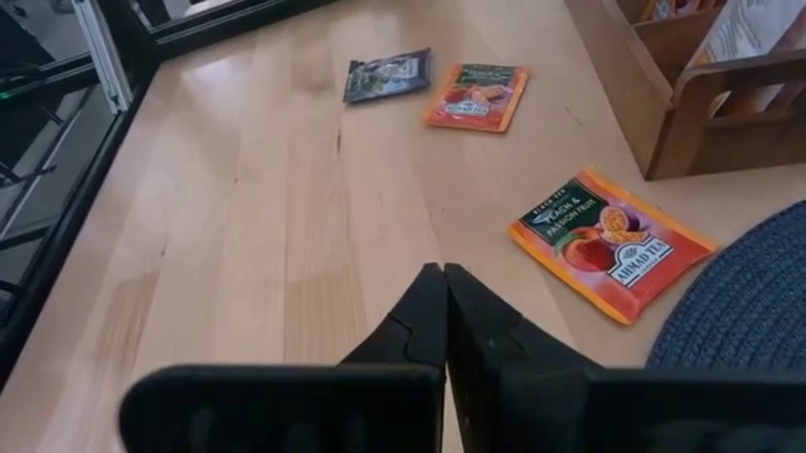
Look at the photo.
(1) Someone faces the lens and wants the orange sachet at (x=606, y=240). Starting from the red-orange sachet at (x=474, y=105), which way should they reach, their left or right?
Solution: left
(2) If the orange sachet at (x=606, y=240) were picked up and set down right beside the red-orange sachet at (x=474, y=105), would it have moved mostly away from the camera or toward the camera?
Solution: away from the camera
(3) Printing this photo line by line beginning at the top, would the red-orange sachet at (x=474, y=105) start printing later than the orange sachet at (x=606, y=240)?
Solution: no
(4) Which side border of the image, left or right, has less space between it and the orange sachet at (x=606, y=240)?
Solution: right
(5) To bring the camera into contact with one of the red-orange sachet at (x=474, y=105) or the orange sachet at (x=606, y=240), which needs more travel?
Solution: the red-orange sachet
